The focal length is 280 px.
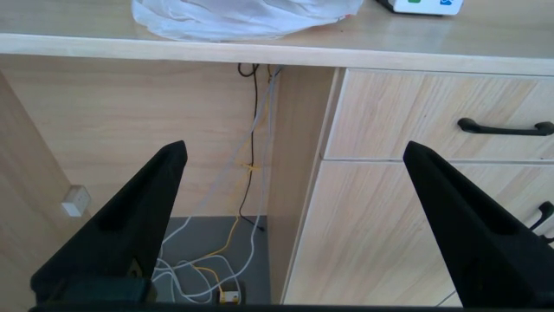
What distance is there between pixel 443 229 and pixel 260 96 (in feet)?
2.605

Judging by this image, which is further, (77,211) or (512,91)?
(77,211)

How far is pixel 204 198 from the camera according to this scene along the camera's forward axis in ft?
3.888

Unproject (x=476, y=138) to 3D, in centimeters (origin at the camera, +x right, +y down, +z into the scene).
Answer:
(26.1, -2.8, 37.8)

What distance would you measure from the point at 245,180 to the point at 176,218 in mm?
370

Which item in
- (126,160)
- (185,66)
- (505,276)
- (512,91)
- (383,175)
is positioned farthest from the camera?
(126,160)

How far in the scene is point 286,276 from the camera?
0.651 meters

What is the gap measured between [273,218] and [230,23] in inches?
28.42

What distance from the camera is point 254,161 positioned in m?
1.034

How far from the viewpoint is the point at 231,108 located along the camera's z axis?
2.966ft

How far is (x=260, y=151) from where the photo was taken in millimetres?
1002

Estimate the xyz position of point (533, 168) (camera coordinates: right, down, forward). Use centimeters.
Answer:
(38.1, 1.3, 43.0)

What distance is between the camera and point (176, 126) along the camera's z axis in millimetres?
935

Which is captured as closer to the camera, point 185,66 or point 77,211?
point 185,66

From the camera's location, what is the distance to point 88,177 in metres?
1.061

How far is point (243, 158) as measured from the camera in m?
1.025

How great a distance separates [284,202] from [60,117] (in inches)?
28.95

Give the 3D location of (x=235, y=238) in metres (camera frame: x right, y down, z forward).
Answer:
(-0.166, 0.320, 1.181)

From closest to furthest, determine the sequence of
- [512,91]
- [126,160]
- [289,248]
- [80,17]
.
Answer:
[80,17], [512,91], [289,248], [126,160]

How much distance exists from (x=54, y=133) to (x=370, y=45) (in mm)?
1012

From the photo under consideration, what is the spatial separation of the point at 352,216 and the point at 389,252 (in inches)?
6.77

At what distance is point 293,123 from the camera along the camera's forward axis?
0.571 m

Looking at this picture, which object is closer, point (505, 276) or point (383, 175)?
point (505, 276)
